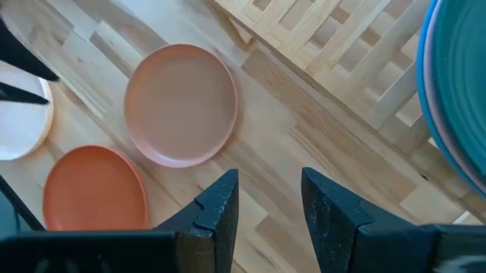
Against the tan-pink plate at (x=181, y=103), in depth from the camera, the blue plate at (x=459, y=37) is closer.
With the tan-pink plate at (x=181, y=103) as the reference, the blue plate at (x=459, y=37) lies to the right in the picture.
